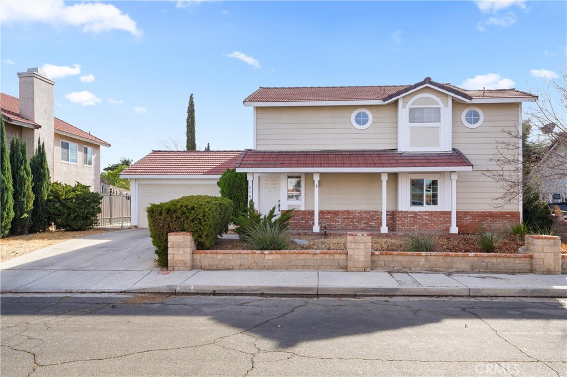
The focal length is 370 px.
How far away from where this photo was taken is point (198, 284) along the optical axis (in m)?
7.66

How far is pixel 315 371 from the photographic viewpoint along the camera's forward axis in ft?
13.2

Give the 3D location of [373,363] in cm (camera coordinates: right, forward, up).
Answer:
(102, 421, -198)

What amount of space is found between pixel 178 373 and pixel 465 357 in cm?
329

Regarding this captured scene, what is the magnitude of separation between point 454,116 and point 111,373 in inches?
598

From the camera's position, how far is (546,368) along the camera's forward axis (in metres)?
4.09

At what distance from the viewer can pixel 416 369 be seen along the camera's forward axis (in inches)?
160

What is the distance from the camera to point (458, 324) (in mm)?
5527

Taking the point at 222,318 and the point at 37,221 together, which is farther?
the point at 37,221

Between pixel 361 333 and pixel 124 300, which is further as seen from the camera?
pixel 124 300

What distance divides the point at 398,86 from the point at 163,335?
53.1 ft

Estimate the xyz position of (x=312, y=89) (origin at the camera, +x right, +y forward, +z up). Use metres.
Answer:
(1.37, 17.95, 4.78)

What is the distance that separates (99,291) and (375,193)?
36.6ft

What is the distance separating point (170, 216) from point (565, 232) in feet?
45.0

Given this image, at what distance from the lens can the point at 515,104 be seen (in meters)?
15.1

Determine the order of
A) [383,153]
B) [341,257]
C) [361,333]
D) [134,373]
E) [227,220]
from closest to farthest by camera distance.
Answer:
[134,373], [361,333], [341,257], [227,220], [383,153]

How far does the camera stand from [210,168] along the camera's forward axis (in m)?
18.2

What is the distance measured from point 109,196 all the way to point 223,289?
581 inches

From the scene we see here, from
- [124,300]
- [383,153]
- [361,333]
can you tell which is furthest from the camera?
[383,153]

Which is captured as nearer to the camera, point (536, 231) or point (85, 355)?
point (85, 355)

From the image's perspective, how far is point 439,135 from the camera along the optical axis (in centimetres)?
1500

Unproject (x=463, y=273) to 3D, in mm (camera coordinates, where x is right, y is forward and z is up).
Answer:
(4194, 8688, -1978)

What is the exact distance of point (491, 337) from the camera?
500 cm
